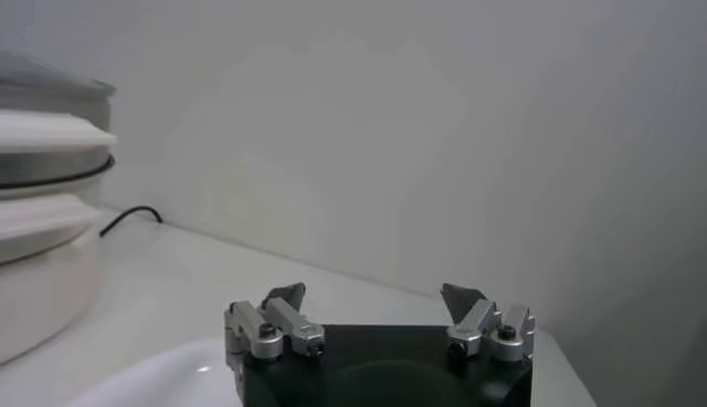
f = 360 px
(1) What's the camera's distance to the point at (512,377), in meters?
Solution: About 0.134 meters.
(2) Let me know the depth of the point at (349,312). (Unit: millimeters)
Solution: About 460 millimeters.
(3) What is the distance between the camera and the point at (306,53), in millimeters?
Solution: About 518 millimeters.
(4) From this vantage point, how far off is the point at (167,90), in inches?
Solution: About 22.6 inches.
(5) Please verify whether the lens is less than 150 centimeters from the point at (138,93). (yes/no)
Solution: Yes.
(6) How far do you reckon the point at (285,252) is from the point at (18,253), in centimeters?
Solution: About 34.9 centimeters.
